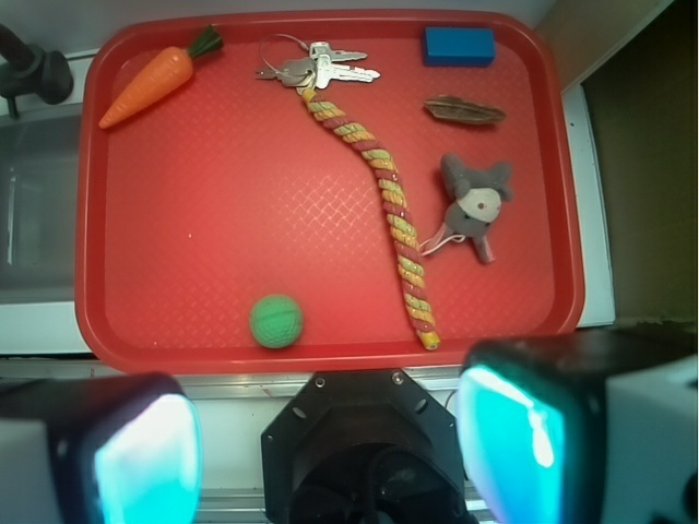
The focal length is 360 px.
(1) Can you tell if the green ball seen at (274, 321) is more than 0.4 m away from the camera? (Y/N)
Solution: N
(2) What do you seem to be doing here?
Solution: Picking items from a tray
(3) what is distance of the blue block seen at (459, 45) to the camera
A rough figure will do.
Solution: 0.29 m
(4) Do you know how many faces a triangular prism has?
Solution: A triangular prism has five faces.
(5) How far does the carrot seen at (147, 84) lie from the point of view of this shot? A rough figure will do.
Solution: 0.28 m
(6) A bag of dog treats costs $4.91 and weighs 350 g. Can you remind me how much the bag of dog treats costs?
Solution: The bag of dog treats costs $4.91.
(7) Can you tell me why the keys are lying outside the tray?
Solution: The keys aren't outside the tray; they're lying in it, near its top edge.
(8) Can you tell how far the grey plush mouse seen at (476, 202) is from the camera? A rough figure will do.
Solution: 0.26 m
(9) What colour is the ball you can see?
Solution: The ball is green.
